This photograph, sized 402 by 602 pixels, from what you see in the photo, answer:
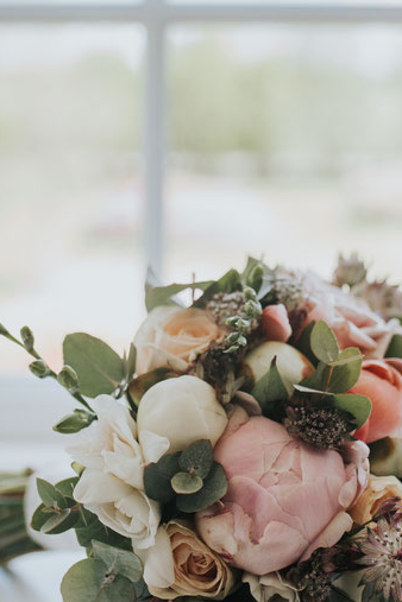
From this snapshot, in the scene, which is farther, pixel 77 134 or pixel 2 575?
pixel 77 134

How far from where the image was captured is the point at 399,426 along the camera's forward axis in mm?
714

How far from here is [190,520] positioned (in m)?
0.67

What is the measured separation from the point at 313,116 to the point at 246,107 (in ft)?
0.31

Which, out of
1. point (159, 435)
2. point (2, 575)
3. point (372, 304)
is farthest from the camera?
point (2, 575)

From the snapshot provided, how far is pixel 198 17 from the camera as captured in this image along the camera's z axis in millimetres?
1334

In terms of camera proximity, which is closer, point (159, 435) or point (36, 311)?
point (159, 435)

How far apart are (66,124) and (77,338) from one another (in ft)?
2.38

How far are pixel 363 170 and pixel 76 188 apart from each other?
404 mm

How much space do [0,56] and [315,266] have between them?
53cm

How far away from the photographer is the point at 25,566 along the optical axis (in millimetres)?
1071

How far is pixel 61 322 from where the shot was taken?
57.3 inches

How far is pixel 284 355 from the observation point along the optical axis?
693 millimetres

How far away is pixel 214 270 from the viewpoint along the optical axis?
1.43 meters

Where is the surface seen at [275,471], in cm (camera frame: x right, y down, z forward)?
(5, 11, 64)

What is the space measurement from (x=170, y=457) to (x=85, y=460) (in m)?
0.06

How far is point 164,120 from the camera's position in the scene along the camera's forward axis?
1353 mm

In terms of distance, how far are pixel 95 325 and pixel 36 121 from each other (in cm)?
30

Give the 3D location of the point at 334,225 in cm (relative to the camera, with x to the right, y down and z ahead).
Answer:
(19, -11, 143)

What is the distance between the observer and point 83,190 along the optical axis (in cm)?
141

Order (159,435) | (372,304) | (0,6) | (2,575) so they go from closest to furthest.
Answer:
(159,435) < (372,304) < (2,575) < (0,6)

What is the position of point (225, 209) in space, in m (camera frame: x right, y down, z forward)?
(0.03, -0.13, 1.42)

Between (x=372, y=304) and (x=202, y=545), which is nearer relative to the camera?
(x=202, y=545)
